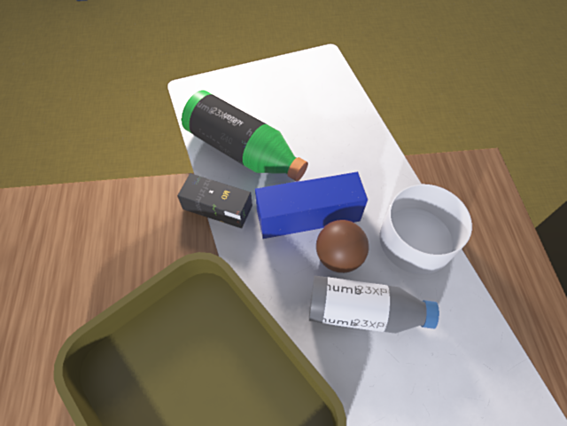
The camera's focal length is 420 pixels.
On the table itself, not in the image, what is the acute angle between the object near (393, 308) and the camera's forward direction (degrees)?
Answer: 83°
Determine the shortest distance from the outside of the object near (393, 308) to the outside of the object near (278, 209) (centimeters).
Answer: 7 cm
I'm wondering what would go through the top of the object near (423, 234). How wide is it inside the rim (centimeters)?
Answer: 9 cm
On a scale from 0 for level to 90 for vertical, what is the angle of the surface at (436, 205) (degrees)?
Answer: 89°
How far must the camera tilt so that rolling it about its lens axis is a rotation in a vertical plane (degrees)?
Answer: 60°
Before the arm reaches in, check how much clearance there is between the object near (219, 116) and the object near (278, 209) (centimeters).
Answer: 2 cm
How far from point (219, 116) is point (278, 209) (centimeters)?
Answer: 16 cm
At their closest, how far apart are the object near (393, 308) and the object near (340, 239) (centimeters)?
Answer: 1 cm
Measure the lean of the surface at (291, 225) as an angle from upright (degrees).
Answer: 0°
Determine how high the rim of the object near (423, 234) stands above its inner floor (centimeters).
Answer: 6 cm
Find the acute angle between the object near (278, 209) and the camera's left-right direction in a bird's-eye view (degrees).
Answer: 12°
